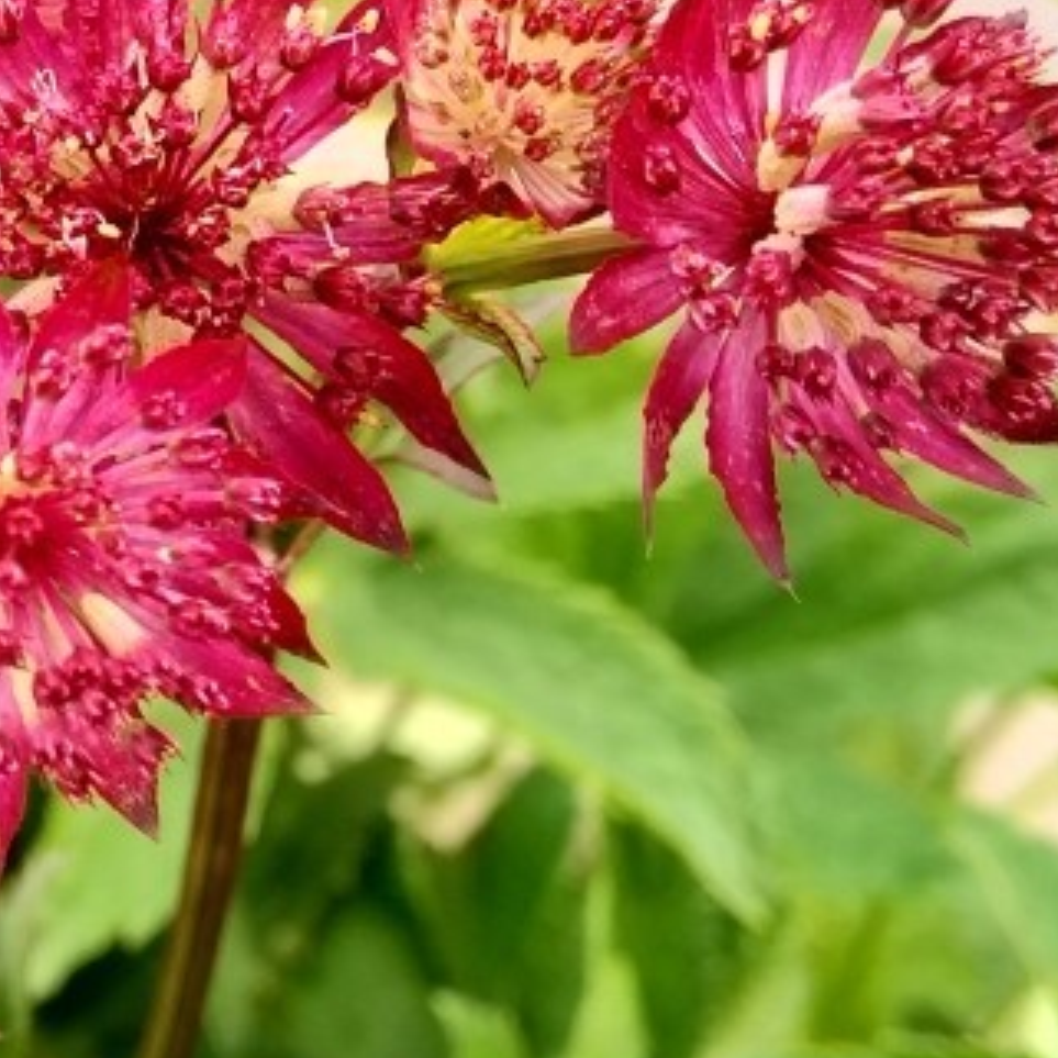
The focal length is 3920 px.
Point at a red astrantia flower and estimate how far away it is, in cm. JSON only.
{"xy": [179, 176], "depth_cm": 17.6}
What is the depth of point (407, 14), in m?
0.180
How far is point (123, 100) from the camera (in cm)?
17.4
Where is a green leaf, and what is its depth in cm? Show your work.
Position in the image: (561, 690)
Opposite edges: (331, 555), (756, 848)
Apparent size = sqrt((756 - 331)^2 + (848 - 555)^2) = 516 px
Real size ≈ 3.8 cm
Depth = focal length * real size / apparent size = 3920 * 3.8 / 516 = 28.9 cm
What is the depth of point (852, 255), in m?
0.176
